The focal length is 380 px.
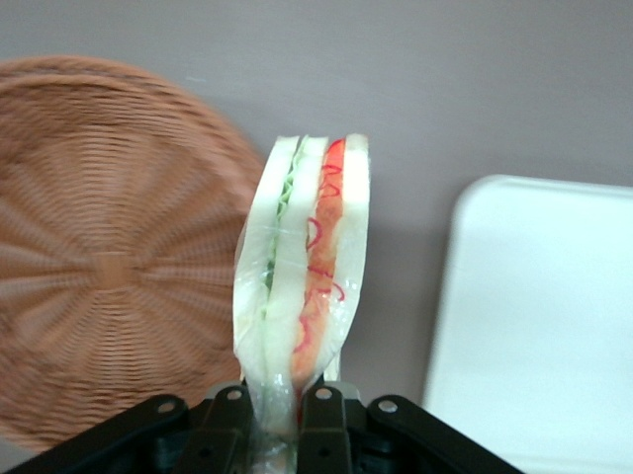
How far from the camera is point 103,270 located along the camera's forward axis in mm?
305

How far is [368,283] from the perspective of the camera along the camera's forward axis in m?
0.319

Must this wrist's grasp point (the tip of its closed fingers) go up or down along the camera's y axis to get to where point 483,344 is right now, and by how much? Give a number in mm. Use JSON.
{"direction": "down", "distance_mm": 35}

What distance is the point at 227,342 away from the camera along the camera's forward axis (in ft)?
1.033

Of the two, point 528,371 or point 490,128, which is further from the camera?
point 528,371

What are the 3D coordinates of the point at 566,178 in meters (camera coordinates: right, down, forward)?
(0.196, -0.051, 0.303)

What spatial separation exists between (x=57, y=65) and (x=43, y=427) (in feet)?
0.875

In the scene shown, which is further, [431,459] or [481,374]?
[481,374]

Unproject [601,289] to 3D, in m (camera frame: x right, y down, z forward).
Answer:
(0.235, 0.040, 0.317)

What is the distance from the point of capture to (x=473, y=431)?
13.44 inches

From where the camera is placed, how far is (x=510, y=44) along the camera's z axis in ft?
0.934

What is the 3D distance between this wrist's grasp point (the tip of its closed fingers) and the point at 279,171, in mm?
86

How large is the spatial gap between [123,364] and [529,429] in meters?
0.360

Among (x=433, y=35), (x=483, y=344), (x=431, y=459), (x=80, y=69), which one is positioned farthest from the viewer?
(x=483, y=344)

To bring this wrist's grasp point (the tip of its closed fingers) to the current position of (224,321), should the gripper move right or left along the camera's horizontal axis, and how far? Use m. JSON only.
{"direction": "left", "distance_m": 0.065}

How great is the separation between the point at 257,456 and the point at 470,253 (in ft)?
0.806

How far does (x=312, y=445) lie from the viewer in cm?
8.7

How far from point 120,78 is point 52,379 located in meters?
0.253

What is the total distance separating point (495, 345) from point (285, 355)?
0.260m

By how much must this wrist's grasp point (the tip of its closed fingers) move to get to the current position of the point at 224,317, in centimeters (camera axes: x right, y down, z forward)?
(-6.5, 0.9, 14.8)

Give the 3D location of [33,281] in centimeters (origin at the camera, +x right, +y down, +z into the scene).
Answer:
(-23.0, 3.2, 30.7)

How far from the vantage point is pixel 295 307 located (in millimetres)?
137

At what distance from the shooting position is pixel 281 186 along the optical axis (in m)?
0.168

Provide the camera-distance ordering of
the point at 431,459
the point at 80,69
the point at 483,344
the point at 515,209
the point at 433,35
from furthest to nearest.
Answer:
the point at 483,344
the point at 515,209
the point at 433,35
the point at 80,69
the point at 431,459

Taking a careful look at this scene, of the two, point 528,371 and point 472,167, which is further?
point 528,371

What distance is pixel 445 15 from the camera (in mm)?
281

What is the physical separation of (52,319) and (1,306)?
4.1 centimetres
